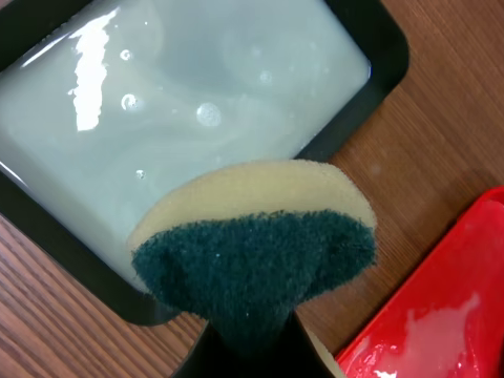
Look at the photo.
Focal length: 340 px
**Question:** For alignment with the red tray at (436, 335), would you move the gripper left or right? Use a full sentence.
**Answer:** From the hand's current position, the red tray at (436, 335) is to the right.

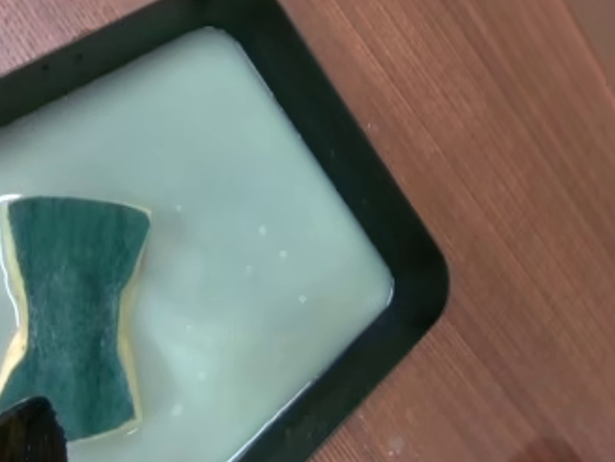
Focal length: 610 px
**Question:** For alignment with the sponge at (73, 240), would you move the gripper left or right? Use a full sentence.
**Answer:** From the hand's current position, the sponge at (73, 240) is to the left.

